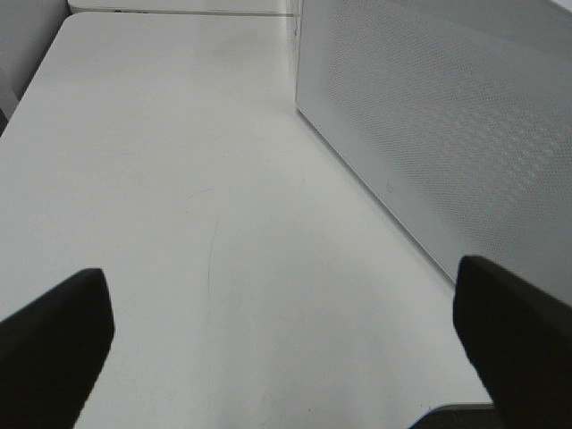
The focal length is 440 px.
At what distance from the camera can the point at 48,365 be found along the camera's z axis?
0.302ft

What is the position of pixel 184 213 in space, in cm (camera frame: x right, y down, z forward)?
(-10.1, 1.8, 44.7)

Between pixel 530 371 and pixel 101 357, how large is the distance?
0.330 feet

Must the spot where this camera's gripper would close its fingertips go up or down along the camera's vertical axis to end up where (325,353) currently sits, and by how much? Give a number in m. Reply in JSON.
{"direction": "down", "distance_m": 0.096}

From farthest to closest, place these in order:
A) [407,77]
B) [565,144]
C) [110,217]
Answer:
1. [110,217]
2. [407,77]
3. [565,144]

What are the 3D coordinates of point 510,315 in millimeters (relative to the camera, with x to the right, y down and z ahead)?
(49, 26, 97)

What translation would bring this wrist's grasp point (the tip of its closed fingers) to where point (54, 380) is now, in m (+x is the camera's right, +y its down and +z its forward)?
(-0.049, 0.007, -0.027)

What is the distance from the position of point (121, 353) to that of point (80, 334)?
278 millimetres

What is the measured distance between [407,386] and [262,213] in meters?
0.205

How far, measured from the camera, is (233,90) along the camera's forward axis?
0.580 meters

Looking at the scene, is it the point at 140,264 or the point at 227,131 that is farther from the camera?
the point at 227,131

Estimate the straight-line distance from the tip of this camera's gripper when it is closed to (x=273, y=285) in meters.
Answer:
0.280

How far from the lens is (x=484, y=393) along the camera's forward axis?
343 mm

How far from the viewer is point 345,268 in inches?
16.13

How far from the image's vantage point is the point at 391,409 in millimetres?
332

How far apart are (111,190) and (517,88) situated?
1.251 feet

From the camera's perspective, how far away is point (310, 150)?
1.674 ft

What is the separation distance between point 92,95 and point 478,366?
1.863 feet

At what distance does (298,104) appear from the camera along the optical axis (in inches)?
21.39

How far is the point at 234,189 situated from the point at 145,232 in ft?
0.331

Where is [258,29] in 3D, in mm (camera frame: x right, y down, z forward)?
(-39, -255, 680)

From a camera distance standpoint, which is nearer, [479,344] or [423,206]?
[479,344]

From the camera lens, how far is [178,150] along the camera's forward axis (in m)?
0.505

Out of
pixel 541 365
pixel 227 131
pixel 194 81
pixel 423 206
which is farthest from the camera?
pixel 194 81

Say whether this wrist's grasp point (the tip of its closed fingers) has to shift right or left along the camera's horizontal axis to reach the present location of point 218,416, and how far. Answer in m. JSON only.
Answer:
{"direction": "left", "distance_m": 0.048}

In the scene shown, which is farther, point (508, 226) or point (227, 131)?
point (227, 131)

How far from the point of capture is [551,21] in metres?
0.241
